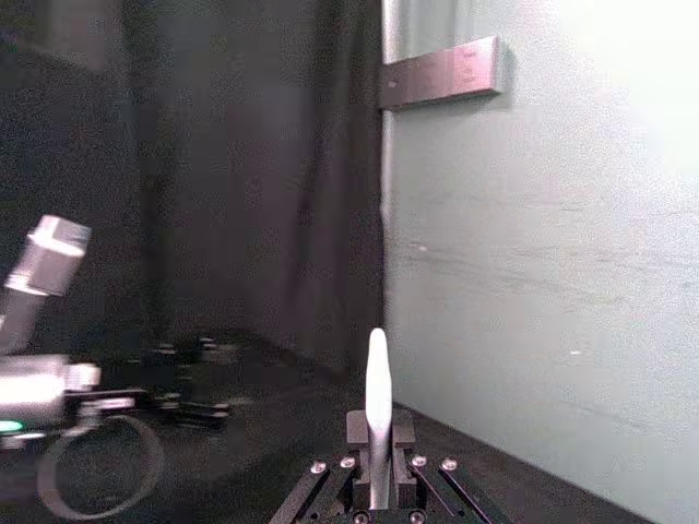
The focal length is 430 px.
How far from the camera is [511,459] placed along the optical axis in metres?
0.476

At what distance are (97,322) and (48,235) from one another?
0.571 m

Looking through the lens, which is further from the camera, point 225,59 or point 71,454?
point 225,59

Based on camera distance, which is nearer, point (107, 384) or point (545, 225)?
point (107, 384)

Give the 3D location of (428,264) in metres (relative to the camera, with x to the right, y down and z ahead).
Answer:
(0.172, 0.004, 0.929)

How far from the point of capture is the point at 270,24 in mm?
831

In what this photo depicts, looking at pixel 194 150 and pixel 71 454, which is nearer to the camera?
pixel 71 454

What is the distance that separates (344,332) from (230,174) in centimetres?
43.5

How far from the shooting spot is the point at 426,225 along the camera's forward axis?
0.922 meters

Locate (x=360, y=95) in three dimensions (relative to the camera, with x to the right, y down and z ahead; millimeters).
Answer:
(26, -362, 927)

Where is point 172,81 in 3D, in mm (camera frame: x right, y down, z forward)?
(-318, -327, 768)

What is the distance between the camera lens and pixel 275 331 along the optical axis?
0.979 metres

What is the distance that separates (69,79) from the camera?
68.3 centimetres

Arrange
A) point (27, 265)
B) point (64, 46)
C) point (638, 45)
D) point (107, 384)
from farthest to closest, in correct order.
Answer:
point (64, 46), point (638, 45), point (107, 384), point (27, 265)

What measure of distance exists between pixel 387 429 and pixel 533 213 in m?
0.698

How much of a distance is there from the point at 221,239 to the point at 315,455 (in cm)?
53.4

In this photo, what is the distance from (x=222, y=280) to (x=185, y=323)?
0.118 m

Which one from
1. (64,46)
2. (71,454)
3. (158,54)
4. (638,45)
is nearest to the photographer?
(71,454)

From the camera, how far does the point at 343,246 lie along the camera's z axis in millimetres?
977

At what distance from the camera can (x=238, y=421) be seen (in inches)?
21.57

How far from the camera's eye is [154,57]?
0.744 m

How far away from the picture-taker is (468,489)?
11.7 cm

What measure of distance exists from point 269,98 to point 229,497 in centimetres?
71.5
